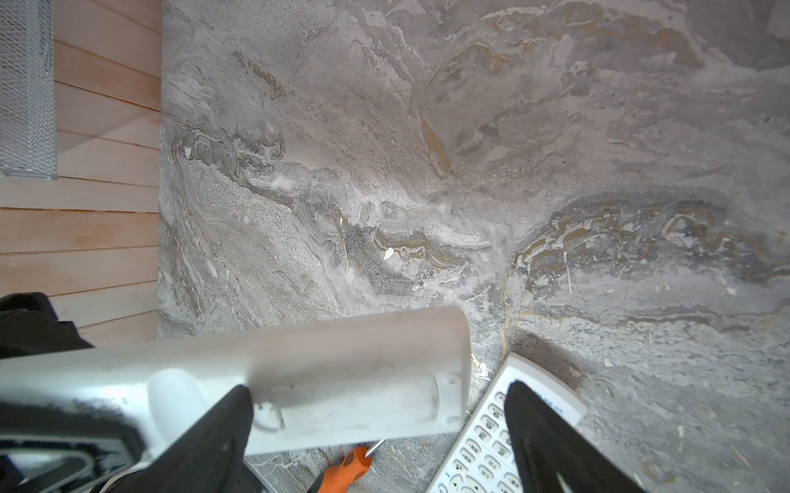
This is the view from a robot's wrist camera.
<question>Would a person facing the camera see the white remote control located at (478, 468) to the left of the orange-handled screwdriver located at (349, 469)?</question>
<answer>Yes.</answer>
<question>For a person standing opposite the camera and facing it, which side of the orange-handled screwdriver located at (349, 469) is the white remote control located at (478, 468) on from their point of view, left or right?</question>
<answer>Left.</answer>
